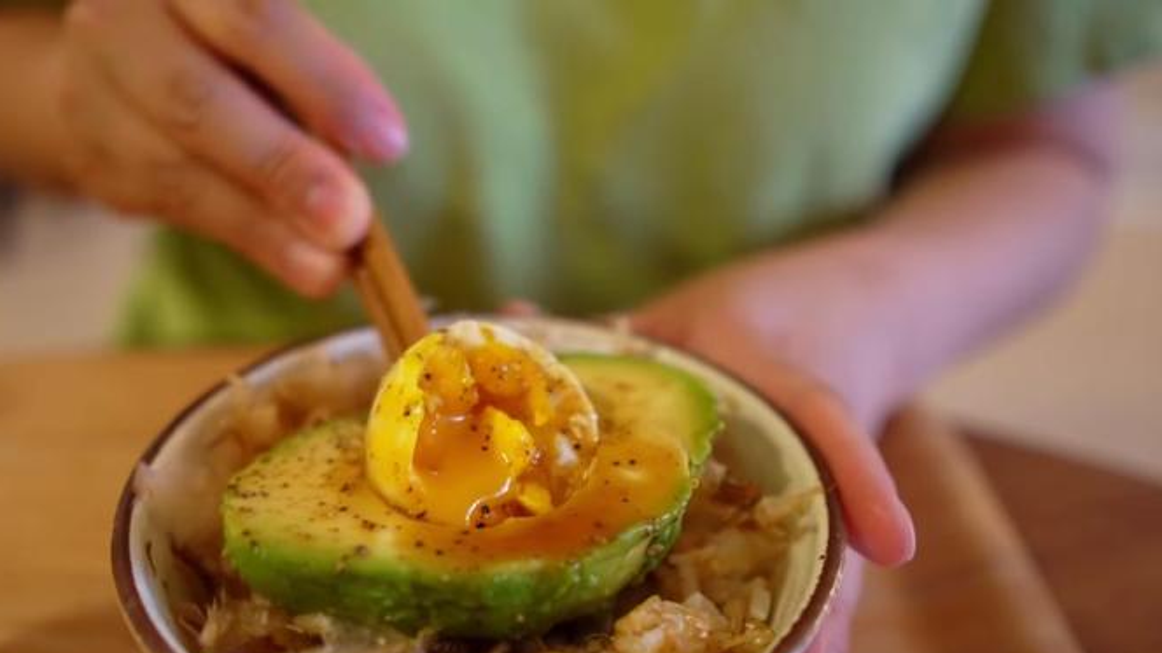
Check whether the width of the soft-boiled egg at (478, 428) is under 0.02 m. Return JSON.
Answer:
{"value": false}
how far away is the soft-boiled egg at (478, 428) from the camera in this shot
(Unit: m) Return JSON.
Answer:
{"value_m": 0.32}
